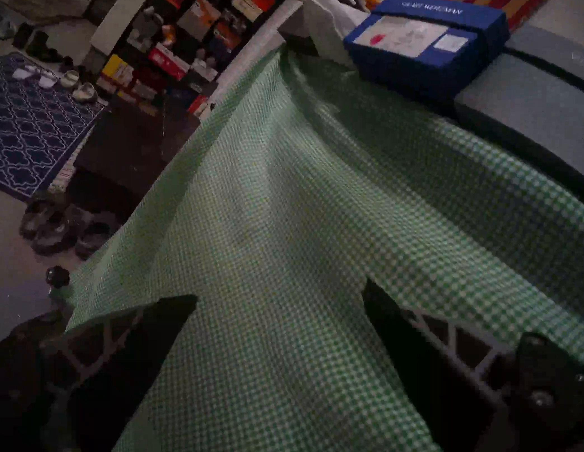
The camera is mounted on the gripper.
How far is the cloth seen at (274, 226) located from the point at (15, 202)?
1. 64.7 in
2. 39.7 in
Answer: 2
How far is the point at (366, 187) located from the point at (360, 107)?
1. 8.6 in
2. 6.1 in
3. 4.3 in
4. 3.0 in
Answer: 3
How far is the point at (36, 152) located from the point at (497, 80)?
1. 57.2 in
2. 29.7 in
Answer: 1
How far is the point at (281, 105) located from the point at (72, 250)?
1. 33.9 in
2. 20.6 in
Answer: 1
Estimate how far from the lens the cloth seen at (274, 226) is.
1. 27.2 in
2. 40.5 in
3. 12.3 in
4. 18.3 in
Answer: 3
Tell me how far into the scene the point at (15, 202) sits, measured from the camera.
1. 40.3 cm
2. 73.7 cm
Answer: 2
